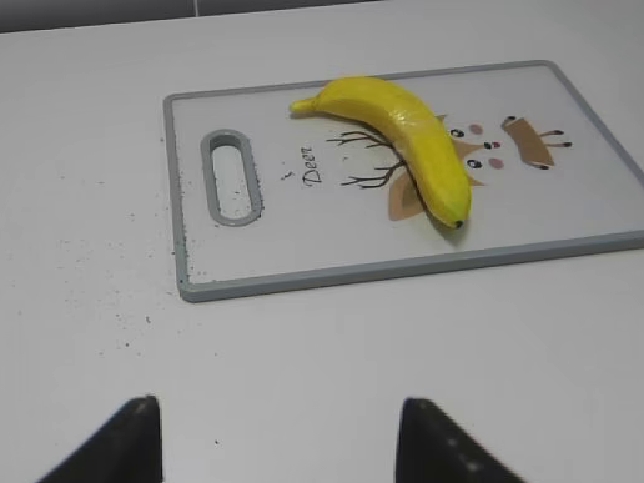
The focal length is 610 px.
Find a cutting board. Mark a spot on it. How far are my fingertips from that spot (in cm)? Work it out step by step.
Where the fingertips would meet: at (278, 447), depth ≈ 12.0 cm
Cutting board: at (287, 202), depth ≈ 45.6 cm
Forward = object depth - fingertip depth = 45.6 - 12.0 = 33.6 cm
Right of the fingertips ≈ 1.3 cm
Down from the fingertips ≈ -9.1 cm
Straight-line distance = √(forward² + right² + down²) = √(33.6² + 1.3² + (-9.1)²) = 34.8 cm
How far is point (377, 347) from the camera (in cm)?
38.2
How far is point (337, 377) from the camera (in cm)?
36.9
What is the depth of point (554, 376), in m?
0.366
